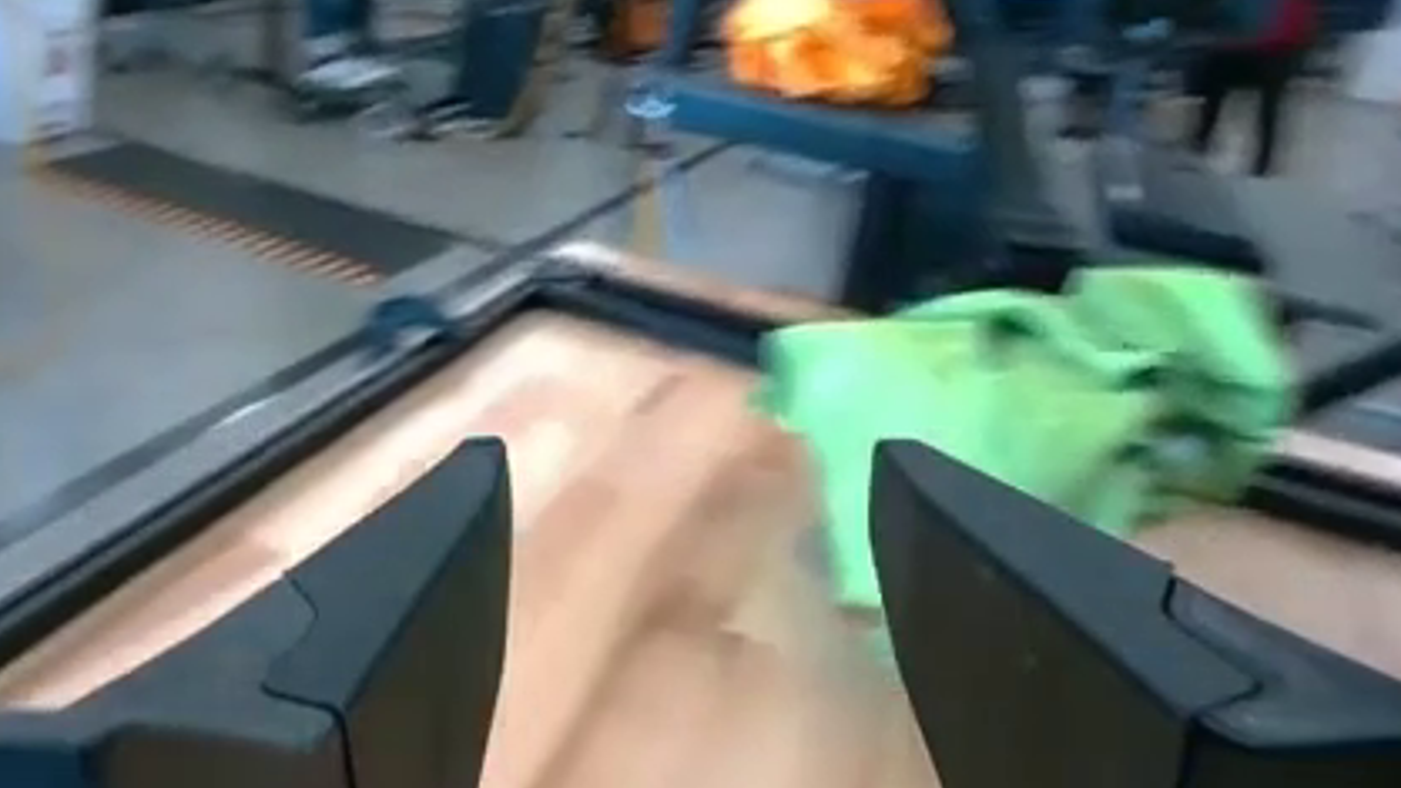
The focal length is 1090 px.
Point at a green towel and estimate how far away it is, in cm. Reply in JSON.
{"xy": [1104, 390], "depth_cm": 52.6}
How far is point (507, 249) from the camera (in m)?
3.571
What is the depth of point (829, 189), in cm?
444.9
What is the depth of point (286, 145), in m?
4.351
